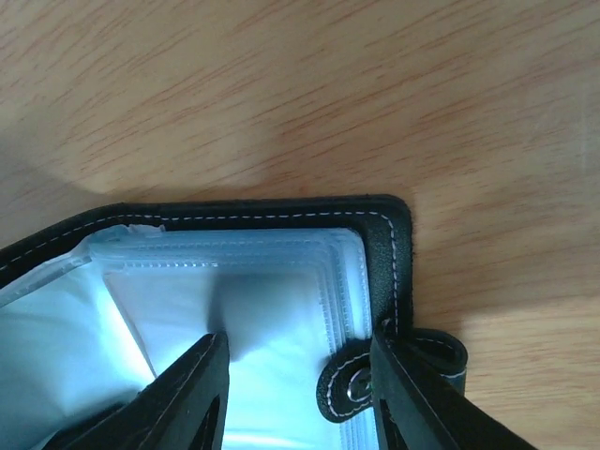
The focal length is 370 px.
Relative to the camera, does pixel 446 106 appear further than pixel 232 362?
No

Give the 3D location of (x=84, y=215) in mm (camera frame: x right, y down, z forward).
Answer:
(-55, -2, 95)

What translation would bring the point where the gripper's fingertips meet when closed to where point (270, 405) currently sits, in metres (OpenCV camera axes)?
(-0.009, 0.021, 0.015)

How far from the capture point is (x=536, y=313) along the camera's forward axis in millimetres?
84

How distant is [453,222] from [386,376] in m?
0.037

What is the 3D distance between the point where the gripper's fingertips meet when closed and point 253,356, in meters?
0.013

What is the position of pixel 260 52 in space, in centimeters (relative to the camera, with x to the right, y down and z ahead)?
(-0.7, -3.0, 6.6)

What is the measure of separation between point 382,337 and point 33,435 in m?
0.099

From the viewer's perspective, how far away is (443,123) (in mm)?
65

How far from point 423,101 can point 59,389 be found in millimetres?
118

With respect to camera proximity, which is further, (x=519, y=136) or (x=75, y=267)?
(x=75, y=267)

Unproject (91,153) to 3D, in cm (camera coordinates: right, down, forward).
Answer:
(-4.9, -1.7, 8.8)

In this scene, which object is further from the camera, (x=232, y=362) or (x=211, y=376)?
(x=232, y=362)

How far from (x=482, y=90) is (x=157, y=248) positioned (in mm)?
75

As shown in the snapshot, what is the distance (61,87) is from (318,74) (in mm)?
57

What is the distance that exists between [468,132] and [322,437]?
9.9cm

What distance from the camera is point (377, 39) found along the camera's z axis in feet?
0.198

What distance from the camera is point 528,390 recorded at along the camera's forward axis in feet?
0.326

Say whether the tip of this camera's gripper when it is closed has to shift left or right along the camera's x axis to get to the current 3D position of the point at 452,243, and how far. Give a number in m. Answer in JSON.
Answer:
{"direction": "right", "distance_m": 0.033}

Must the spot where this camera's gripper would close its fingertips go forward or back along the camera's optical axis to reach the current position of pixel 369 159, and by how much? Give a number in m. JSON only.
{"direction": "back", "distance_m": 0.023}

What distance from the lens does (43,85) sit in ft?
0.263

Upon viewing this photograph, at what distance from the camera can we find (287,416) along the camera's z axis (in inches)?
4.41

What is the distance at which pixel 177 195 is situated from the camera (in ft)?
0.291

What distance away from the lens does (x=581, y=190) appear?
0.066 metres

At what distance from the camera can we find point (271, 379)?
0.340ft
